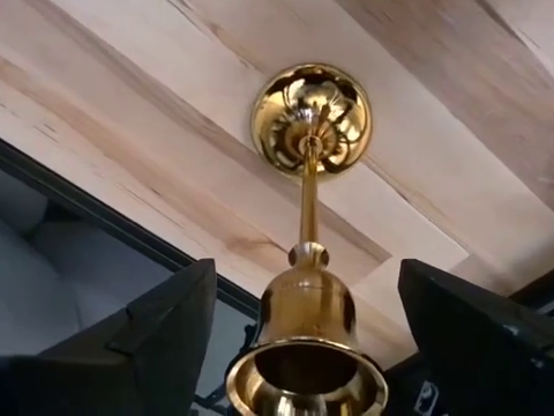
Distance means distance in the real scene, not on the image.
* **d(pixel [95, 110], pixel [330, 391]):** 20.3 cm.
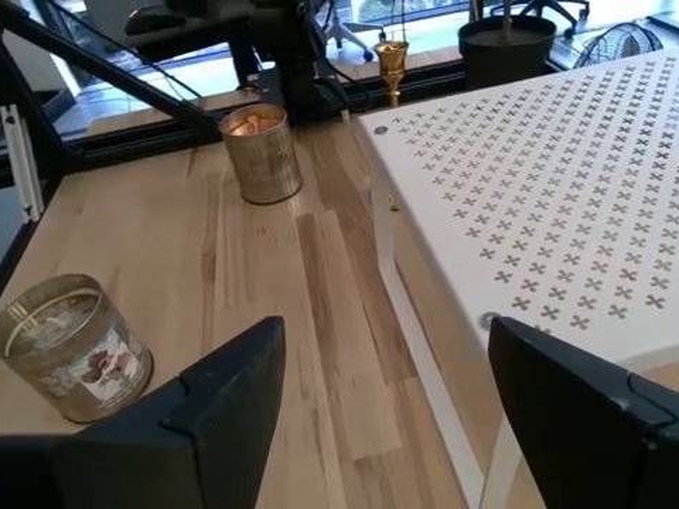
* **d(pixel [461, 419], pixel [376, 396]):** 6.2 cm.
